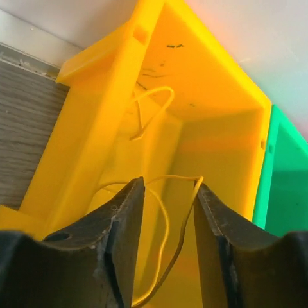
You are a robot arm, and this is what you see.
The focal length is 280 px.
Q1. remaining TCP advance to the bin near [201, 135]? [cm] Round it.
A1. 7 centimetres more.

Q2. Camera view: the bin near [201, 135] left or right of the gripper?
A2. Right for the bin near [201, 135].

